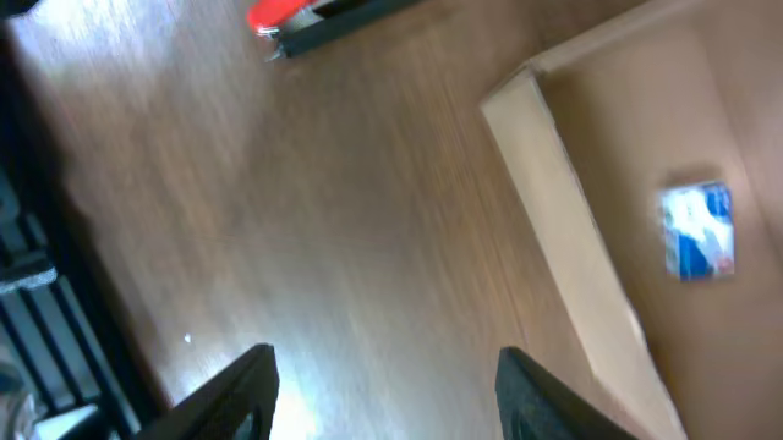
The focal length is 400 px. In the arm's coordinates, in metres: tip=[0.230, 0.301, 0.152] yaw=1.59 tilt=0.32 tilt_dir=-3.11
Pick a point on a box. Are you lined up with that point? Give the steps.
Box: pixel (638, 114)
Where the gripper would land: (390, 245)
Gap right in the image ≈ 0.150 m
Gap up in the image ≈ 0.082 m
Image right, in the arm's axes = (cos(yaw), sin(yaw)) = (cos(1.59), sin(1.59)) = (-0.019, 1.000)
Image up, in the arm's axes = (-sin(yaw), cos(yaw)) = (-1.000, -0.019)
Move = gap right × image right + gap up × image up = 0.150 × (-0.019, 1.000) + 0.082 × (-1.000, -0.019) = (-0.085, 0.148) m
Target = tip + move = (0.230, 0.301) + (-0.085, 0.148) = (0.145, 0.449) m
Distance to move = √((-0.085)² + 0.148²) = 0.171 m
Lined up (within 0.02 m)? 0.171 ≥ 0.02, so no
